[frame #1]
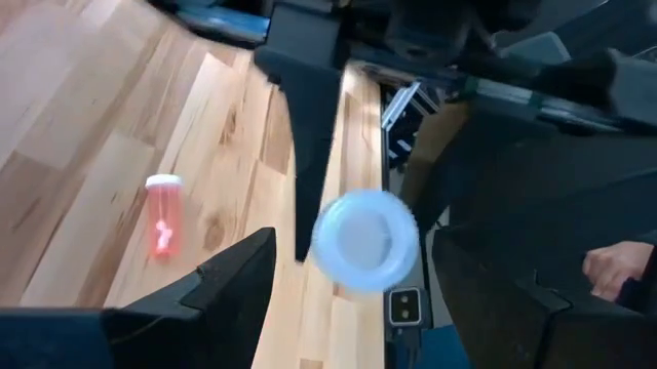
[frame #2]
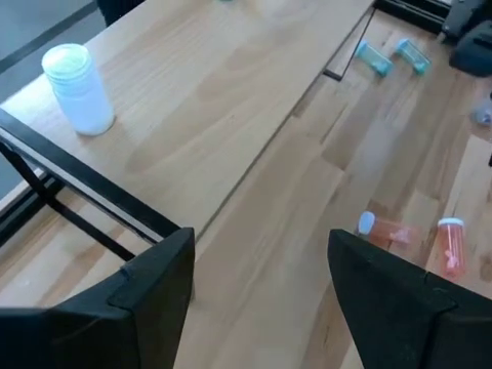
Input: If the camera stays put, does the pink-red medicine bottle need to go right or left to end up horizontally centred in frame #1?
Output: right
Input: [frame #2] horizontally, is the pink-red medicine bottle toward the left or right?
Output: right
